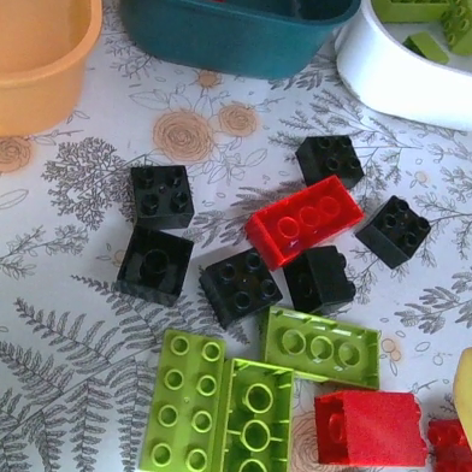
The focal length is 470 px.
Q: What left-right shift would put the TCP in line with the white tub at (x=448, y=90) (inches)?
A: Close to 6.1in to the right.
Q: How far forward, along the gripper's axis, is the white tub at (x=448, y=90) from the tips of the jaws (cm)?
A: 24.3cm in the pointing direction.
